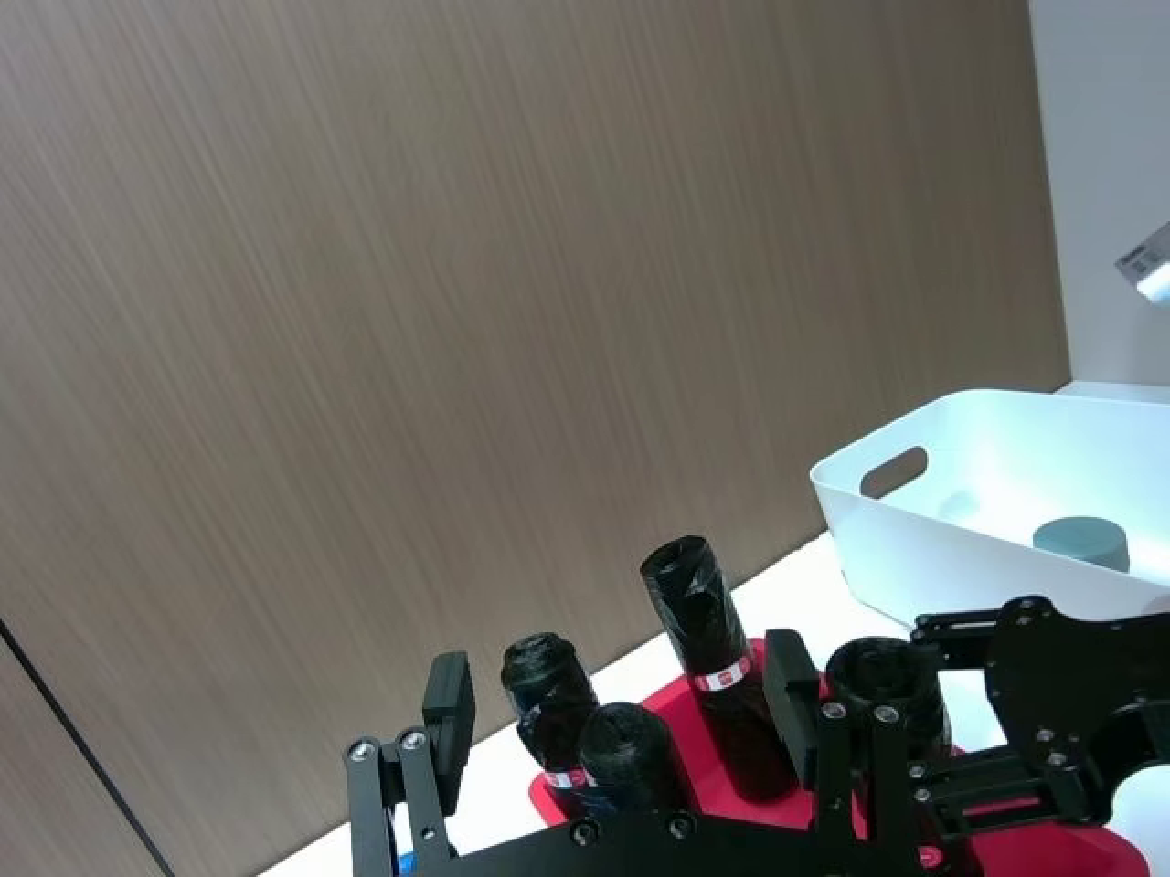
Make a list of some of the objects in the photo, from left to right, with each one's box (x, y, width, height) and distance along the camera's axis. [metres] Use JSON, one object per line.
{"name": "black cylindrical bottle", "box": [501, 632, 97, 185], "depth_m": 0.359}
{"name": "black cylindrical bottle", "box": [580, 702, 113, 113], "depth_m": 0.275}
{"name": "black cylindrical bottle", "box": [640, 535, 157, 267], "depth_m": 0.395}
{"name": "white plastic bin", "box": [810, 389, 360, 236], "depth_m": 0.620}
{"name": "black cylindrical bottle", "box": [826, 638, 158, 239], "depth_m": 0.278}

